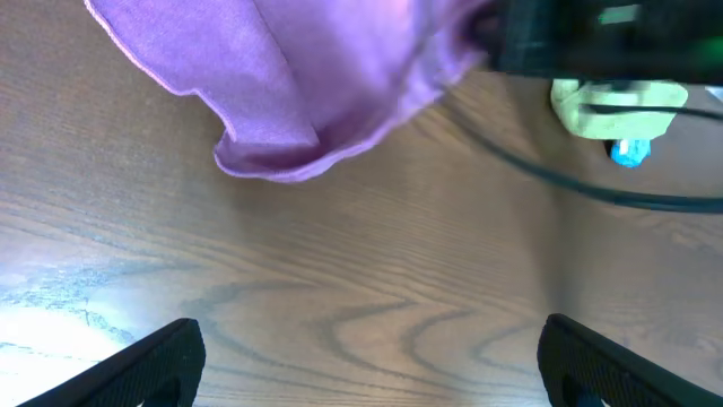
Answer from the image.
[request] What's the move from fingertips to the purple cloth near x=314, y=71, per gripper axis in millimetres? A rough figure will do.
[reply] Move 46 millimetres to the left, 33 millimetres up and 287 millimetres forward.
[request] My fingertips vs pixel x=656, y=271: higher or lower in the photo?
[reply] The fingertips are lower in the photo.
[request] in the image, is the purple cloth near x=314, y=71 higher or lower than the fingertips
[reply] In the image, the purple cloth near x=314, y=71 appears higher than the fingertips.
